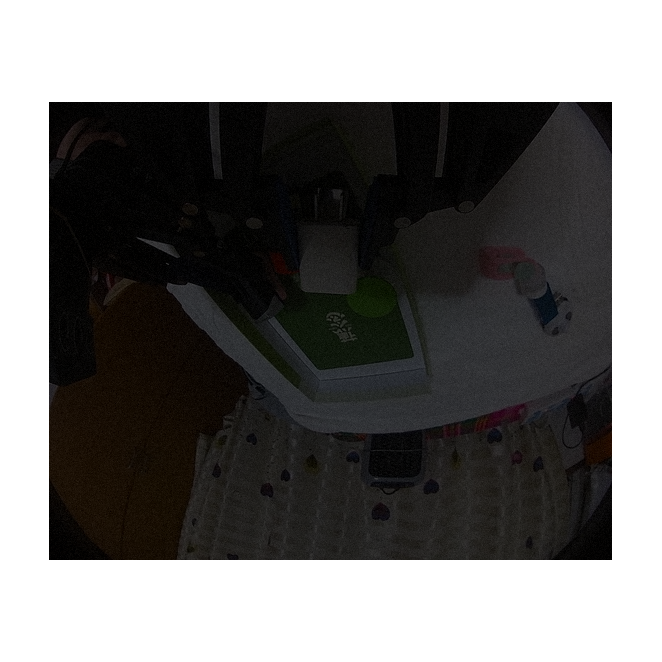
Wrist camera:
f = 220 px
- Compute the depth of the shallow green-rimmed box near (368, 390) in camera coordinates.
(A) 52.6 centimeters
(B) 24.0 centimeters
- B
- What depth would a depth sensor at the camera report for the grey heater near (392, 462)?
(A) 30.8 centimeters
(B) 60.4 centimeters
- A
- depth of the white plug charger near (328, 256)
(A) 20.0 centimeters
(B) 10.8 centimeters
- B
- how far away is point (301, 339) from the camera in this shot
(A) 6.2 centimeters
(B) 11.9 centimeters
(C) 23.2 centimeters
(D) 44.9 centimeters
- C
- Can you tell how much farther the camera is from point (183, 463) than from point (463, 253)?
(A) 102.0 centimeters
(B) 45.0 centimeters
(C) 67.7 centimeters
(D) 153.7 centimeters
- B
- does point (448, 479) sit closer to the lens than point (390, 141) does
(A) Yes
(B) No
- B
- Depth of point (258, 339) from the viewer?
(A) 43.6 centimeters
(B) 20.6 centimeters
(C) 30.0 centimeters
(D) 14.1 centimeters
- B
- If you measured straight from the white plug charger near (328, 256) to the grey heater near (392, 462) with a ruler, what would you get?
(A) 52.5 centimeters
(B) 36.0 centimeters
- B
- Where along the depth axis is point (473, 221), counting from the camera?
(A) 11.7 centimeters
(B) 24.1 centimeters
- A
